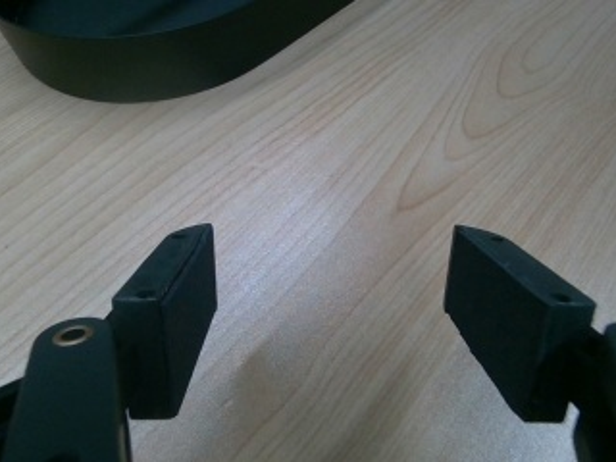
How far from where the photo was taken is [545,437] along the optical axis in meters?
0.110

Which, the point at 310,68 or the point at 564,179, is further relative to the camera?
the point at 310,68

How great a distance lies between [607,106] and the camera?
173 millimetres

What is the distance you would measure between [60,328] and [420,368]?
3.64 inches

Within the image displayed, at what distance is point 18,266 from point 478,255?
0.142 metres

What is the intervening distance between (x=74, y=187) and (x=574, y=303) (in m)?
0.160

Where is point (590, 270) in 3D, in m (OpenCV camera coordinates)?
(0.089, 0.012, 0.135)

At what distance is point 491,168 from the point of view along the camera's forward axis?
0.516ft

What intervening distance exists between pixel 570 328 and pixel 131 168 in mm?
149

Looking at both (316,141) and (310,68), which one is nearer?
(316,141)

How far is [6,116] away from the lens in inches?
6.88

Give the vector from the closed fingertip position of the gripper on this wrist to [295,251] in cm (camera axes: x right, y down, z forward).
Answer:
(-1.0, 0.0, 2.6)

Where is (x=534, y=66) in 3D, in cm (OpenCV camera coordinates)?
(10.0, -7.3, 18.7)

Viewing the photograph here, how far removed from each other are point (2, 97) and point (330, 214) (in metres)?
0.159

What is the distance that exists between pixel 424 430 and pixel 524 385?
0.157 feet

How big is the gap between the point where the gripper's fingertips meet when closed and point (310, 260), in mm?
25

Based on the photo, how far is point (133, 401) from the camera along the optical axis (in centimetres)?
7.0

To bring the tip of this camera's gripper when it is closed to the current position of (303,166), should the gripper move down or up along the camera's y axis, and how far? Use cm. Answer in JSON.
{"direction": "up", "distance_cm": 3.1}

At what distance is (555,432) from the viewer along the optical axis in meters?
0.110

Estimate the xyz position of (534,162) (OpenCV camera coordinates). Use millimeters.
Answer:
(84, -26, 159)

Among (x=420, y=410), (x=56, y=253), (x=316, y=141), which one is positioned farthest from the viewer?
(x=316, y=141)

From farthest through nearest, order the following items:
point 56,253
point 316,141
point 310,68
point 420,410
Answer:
point 310,68
point 316,141
point 56,253
point 420,410

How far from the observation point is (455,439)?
109mm

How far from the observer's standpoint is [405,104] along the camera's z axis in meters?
0.175

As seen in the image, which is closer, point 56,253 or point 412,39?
point 56,253

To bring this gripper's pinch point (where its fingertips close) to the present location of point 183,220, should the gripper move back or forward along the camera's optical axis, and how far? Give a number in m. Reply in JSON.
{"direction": "forward", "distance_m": 0.033}

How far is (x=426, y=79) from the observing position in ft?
0.601
